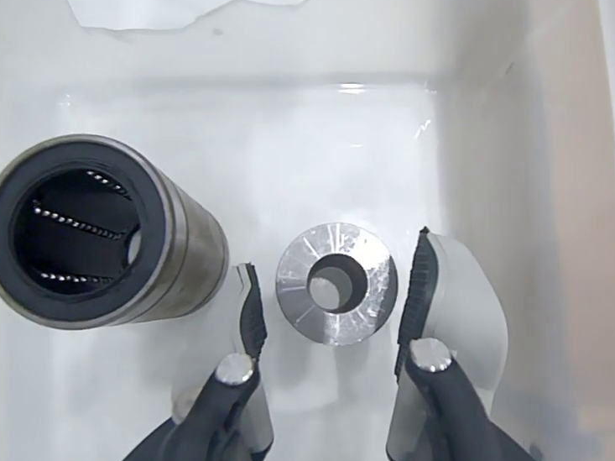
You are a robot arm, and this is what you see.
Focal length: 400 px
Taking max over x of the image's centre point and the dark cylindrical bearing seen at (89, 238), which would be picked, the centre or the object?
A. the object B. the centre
B. the centre
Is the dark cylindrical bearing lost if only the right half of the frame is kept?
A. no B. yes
B. yes
